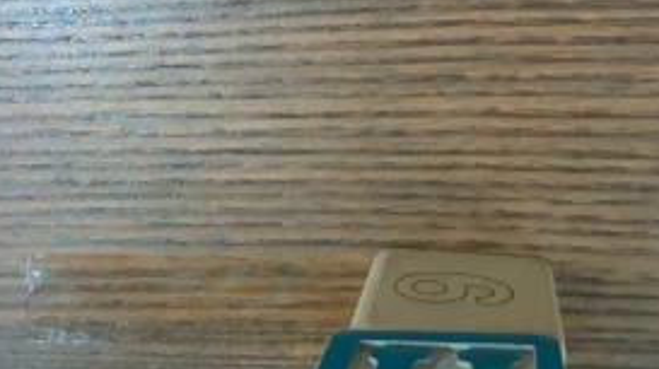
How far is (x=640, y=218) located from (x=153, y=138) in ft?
0.267

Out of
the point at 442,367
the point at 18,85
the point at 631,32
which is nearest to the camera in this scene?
the point at 442,367

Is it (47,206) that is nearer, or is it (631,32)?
(631,32)

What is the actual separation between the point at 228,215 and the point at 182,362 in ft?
0.102

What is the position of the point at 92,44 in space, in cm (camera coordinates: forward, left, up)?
(13.3, 3.7, 2.2)

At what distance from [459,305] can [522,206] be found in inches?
0.95

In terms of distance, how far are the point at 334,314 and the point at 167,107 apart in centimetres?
4.4

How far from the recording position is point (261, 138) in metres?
0.132

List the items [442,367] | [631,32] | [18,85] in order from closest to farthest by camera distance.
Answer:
[442,367] < [631,32] < [18,85]

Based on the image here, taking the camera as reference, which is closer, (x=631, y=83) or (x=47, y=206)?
(x=631, y=83)

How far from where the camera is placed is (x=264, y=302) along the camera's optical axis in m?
0.140

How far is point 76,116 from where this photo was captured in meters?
0.137

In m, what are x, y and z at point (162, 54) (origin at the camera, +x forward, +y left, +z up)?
(0.131, 0.026, 0.020)

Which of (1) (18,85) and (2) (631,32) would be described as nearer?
(2) (631,32)

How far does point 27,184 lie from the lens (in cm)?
14.3

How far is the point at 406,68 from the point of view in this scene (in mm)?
124

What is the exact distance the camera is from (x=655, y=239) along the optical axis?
0.403ft

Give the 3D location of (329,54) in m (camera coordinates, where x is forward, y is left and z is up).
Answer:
(0.126, 0.000, 0.020)

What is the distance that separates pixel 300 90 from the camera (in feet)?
0.421

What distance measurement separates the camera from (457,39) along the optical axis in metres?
0.121

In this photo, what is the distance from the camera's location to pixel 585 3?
0.116 metres

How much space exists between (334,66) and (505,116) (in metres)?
0.028

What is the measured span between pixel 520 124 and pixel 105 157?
6.9 cm
